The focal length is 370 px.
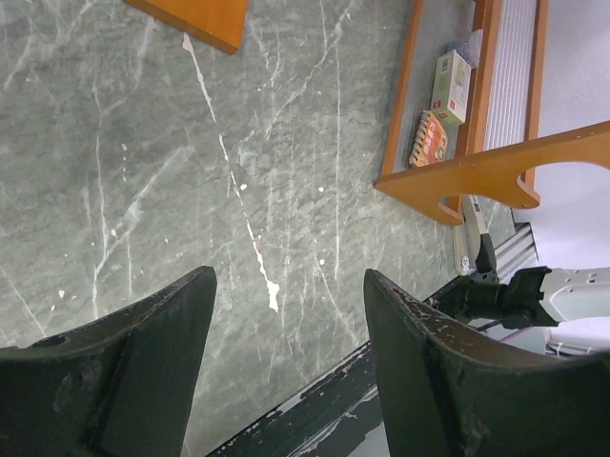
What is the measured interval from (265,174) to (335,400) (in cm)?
30.4

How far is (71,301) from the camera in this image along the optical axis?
1.061 feet

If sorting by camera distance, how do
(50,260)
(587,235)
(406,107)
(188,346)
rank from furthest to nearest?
(587,235), (406,107), (50,260), (188,346)

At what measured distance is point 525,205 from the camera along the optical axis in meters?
0.491

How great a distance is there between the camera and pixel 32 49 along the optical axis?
1.040 feet

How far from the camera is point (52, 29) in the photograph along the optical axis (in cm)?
32.7

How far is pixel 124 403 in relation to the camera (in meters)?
0.076

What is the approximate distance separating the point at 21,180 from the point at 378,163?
43.2 cm

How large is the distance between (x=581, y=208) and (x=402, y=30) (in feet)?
1.631

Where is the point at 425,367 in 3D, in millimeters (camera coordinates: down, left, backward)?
(28, -25, -75)

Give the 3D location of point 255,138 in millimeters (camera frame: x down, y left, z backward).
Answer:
(-109, 57, -439)

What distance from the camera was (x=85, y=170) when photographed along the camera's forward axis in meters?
0.335

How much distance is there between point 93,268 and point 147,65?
0.207m

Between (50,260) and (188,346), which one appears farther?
(50,260)

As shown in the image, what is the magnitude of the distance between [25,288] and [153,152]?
0.163 meters

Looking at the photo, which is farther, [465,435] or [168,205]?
[168,205]

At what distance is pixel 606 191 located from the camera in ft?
2.265

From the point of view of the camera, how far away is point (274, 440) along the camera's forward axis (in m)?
0.431

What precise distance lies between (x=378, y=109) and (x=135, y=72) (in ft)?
1.130

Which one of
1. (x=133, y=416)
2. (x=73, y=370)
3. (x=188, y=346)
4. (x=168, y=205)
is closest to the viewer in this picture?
(x=73, y=370)

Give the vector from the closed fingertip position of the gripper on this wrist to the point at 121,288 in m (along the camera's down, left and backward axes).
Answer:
(0.036, 0.172, -0.198)

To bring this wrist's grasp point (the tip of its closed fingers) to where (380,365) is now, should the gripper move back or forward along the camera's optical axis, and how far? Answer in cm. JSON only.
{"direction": "back", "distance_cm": 3.1}

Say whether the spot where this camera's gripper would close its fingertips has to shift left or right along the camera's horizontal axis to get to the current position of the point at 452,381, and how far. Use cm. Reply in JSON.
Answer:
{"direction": "right", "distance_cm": 2.4}

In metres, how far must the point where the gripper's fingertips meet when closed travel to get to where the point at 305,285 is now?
0.323

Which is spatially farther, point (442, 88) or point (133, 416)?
point (442, 88)

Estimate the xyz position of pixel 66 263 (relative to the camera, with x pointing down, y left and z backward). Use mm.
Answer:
(28, 208, -323)

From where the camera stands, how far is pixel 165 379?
0.098 metres
